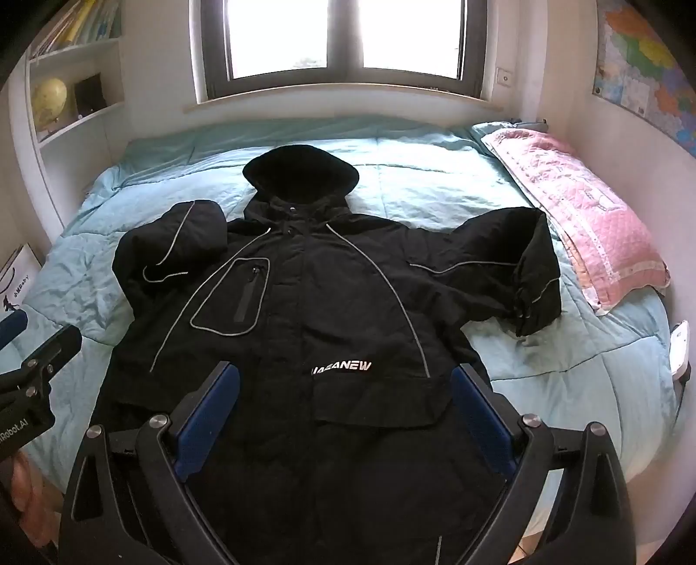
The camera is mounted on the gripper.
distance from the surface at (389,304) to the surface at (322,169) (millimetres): 377
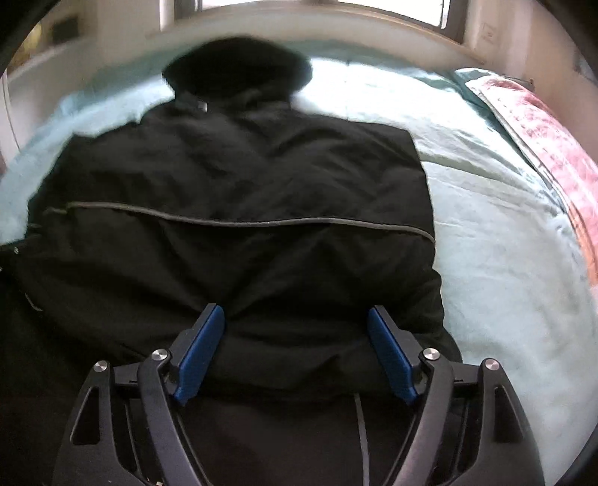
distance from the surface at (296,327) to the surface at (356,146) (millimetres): 138
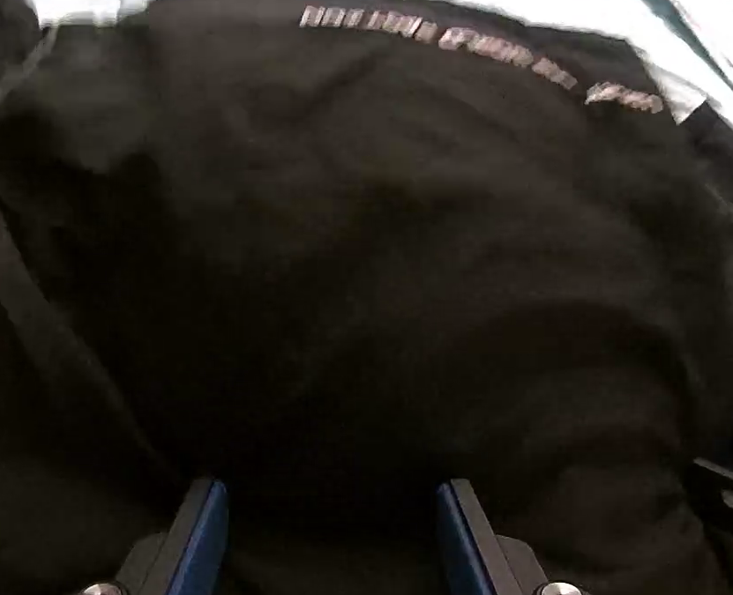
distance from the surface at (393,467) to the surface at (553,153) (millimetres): 124
